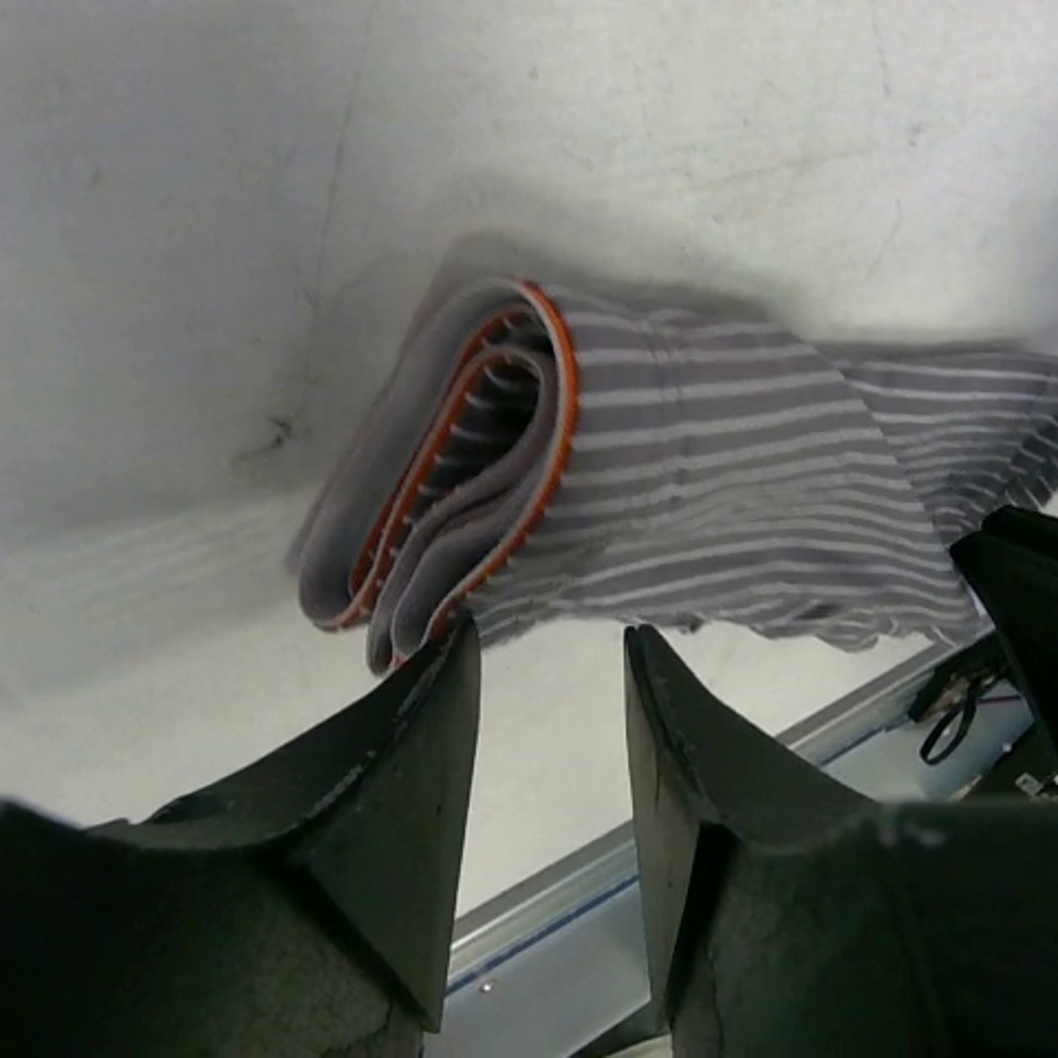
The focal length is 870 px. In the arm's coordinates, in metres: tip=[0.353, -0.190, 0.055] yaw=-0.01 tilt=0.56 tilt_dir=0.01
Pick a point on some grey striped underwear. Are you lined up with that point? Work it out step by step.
Grey striped underwear: at (567, 452)
Going straight down, the gripper lands at: (521, 590)
Error right in the image: about 0.011 m
Error up in the image: about 0.030 m
Image right, in the arm's axes = (cos(yaw), sin(yaw)) = (cos(-0.01), sin(-0.01)) = (1.000, -0.010)
Image up, in the arm's axes = (-sin(yaw), cos(yaw)) = (0.010, 1.000)
Move = error right * image right + error up * image up = 0.011 * (1.000, -0.010) + 0.030 * (0.010, 1.000) = (0.011, 0.030) m
Goal = tip + move = (0.353, -0.190) + (0.011, 0.030) = (0.364, -0.160) m
Distance to move = sqrt(0.011^2 + 0.030^2) = 0.032 m
Lined up (within 0.02 m)? 0.032 >= 0.02, so no
